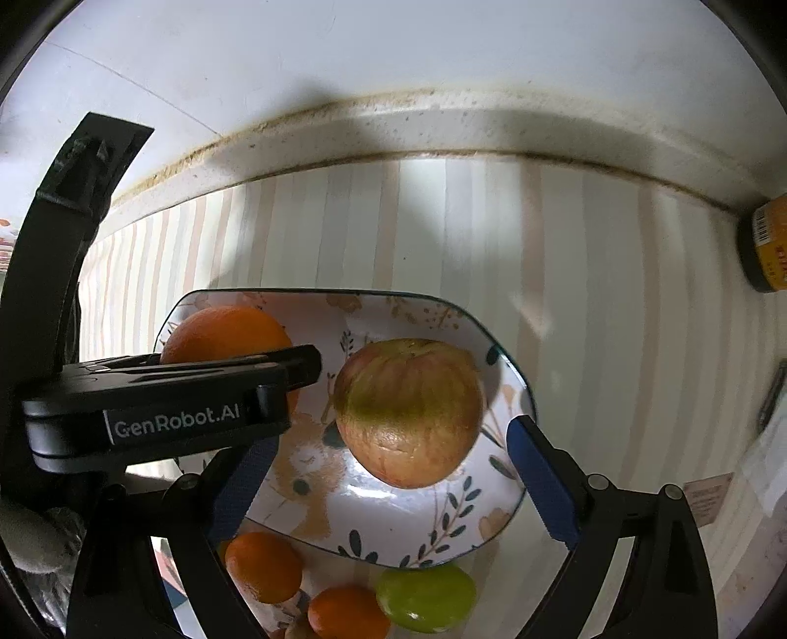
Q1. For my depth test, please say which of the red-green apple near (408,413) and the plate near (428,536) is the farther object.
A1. The plate.

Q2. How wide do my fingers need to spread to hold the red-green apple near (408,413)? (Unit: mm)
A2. 55 millimeters.

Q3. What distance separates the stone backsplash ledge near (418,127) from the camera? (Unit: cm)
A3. 14 centimeters.

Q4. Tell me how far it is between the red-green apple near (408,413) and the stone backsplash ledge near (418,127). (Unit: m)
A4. 0.14 meters.

